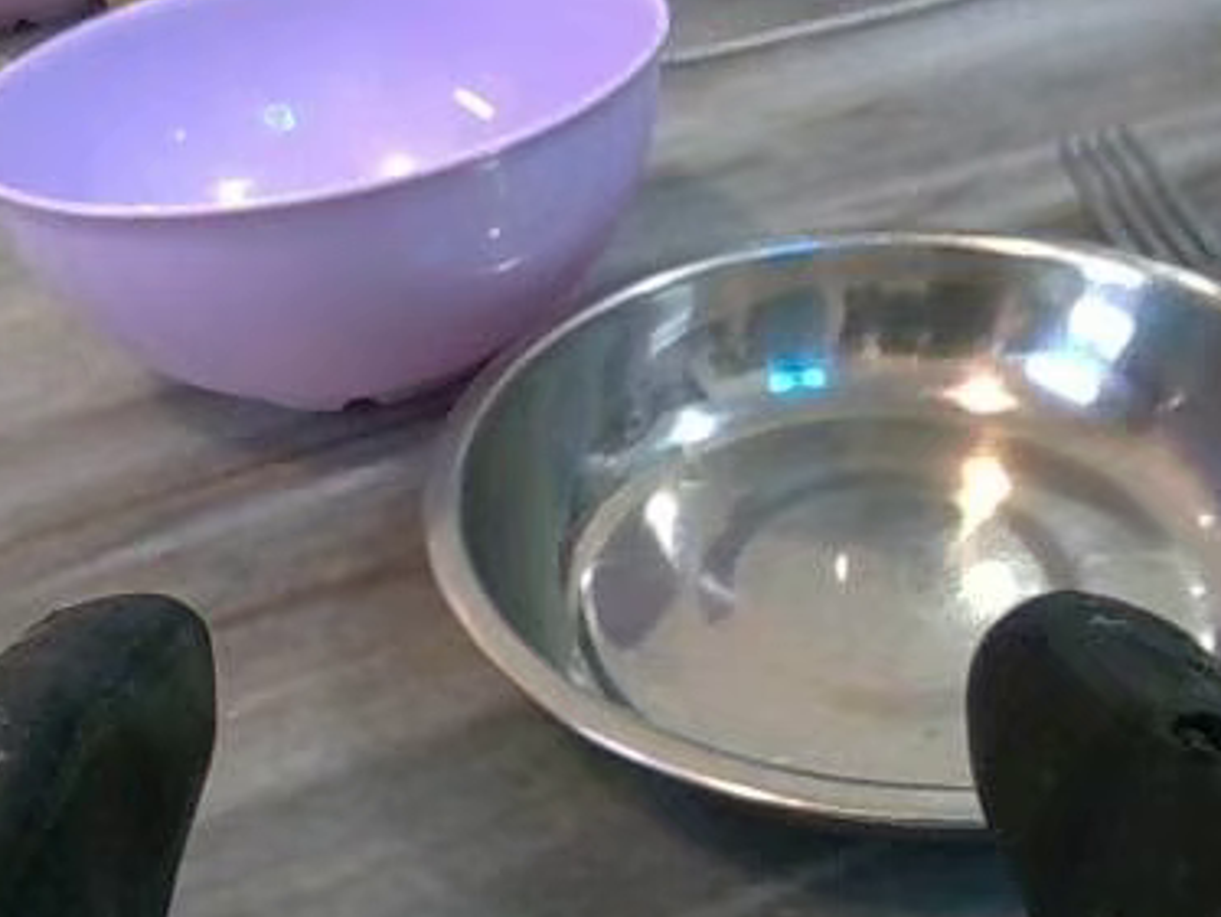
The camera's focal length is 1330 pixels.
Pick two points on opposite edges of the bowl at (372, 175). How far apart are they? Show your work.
Actual span ≈ 11.5 cm
Opposite edges: (8, 228), (651, 136)
Span in the image = sqrt((651 - 8)^2 + (228 - 136)^2) = 650 px
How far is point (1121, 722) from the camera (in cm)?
7.9
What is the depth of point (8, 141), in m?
0.267
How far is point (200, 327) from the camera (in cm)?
23.3
